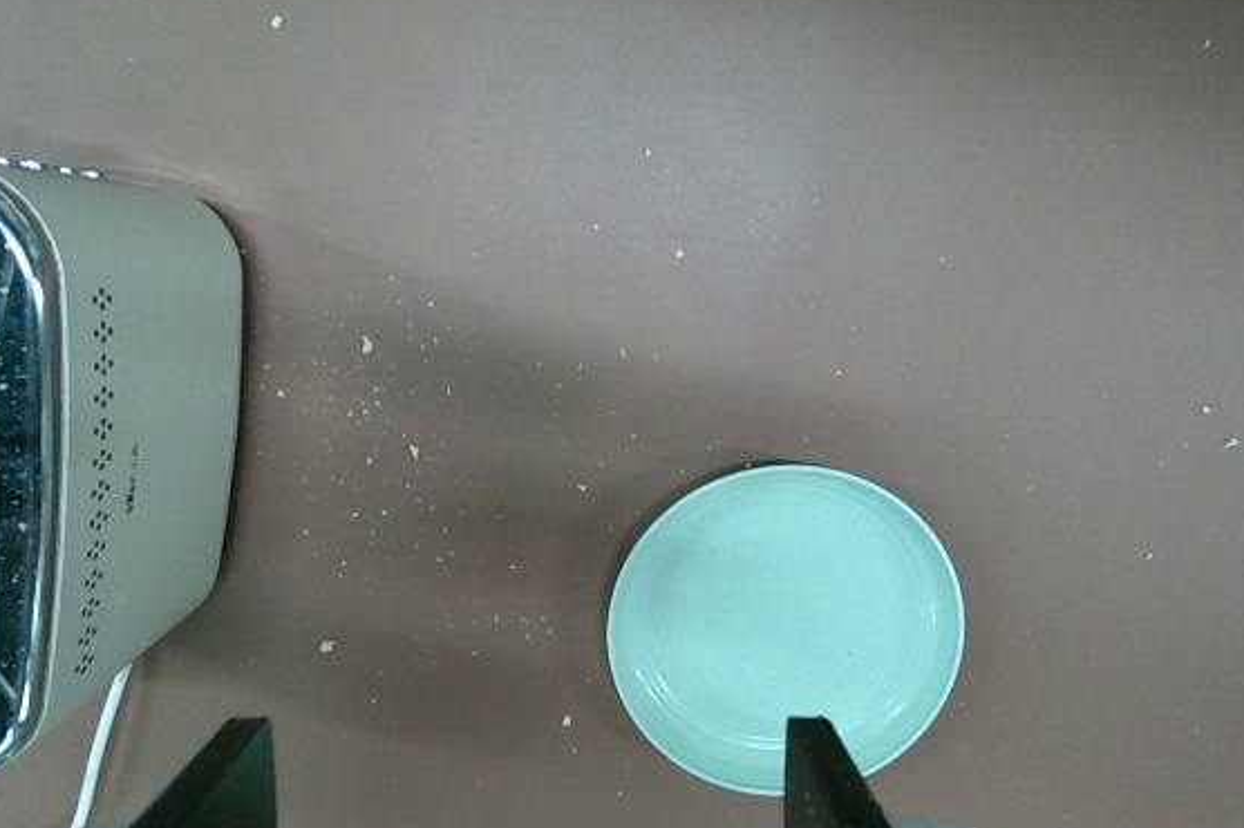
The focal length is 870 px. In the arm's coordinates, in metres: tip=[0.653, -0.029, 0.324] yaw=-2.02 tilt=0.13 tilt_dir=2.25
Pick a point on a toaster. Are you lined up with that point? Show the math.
Toaster: at (54, 307)
Spot straight below the gripper: (600, 398)
Gap right in the image ~ -0.192 m
Gap up in the image ~ 0.071 m
Image right, in the arm's axes = (cos(yaw), sin(yaw)) = (cos(-2.02), sin(-2.02)) = (-0.434, -0.901)
Image up, in the arm's axes = (-sin(yaw), cos(yaw)) = (0.901, -0.434)
Move = gap right * image right + gap up * image up = -0.192 * (-0.434, -0.901) + 0.071 * (0.901, -0.434) = (0.147, 0.142) m
Target = tip + move = (0.653, -0.029) + (0.147, 0.142) = (0.800, 0.113) m
Distance to move = sqrt(0.147**2 + 0.142**2) = 0.204 m
Lined up (within 0.02 m)? 0.204 >= 0.02, so no
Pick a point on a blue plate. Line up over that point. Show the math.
Blue plate: at (790, 589)
Spot straight below the gripper: (600, 398)
Gap right in the image ~ 0.108 m
Gap up in the image ~ -0.113 m
Image right, in the arm's axes = (cos(yaw), sin(yaw)) = (cos(-2.02), sin(-2.02)) = (-0.434, -0.901)
Image up, in the arm's axes = (-sin(yaw), cos(yaw)) = (0.901, -0.434)
Move = gap right * image right + gap up * image up = 0.108 * (-0.434, -0.901) + (-0.113) * (0.901, -0.434) = (-0.149, -0.048) m
Target = tip + move = (0.653, -0.029) + (-0.149, -0.048) = (0.504, -0.077) m
Distance to move = sqrt((-0.149)**2 + (-0.048)**2) = 0.157 m
Lined up before the move (within 0.02 m)? 0.157 >= 0.02, so no
